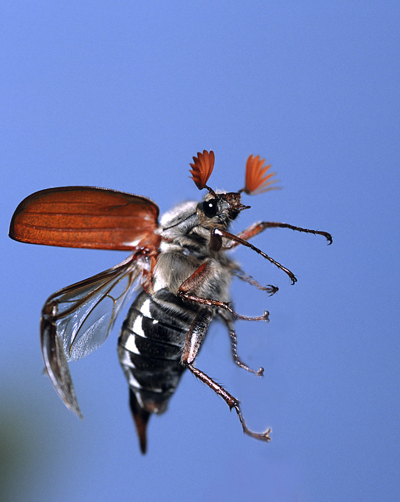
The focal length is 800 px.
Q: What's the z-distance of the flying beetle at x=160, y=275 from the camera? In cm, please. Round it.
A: 10
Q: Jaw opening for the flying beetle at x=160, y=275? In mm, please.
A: 38
